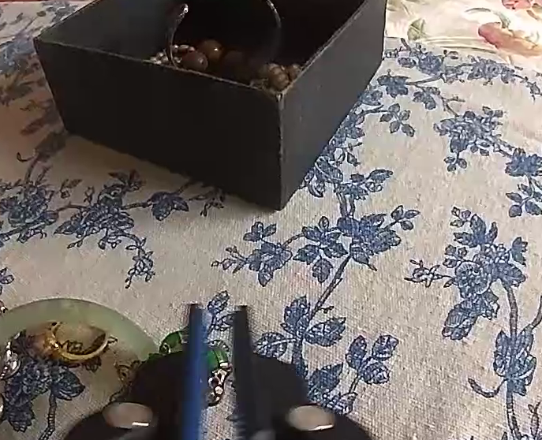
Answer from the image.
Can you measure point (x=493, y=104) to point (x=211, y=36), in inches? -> approximately 6.6 in
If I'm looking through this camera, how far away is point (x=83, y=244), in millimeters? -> approximately 184 mm
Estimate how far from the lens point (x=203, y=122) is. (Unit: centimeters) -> approximately 17.5 cm
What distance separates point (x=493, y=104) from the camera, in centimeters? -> approximately 24.0 cm
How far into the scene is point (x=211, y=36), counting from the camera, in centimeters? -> approximately 27.6 cm
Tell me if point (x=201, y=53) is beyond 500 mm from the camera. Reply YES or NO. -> NO
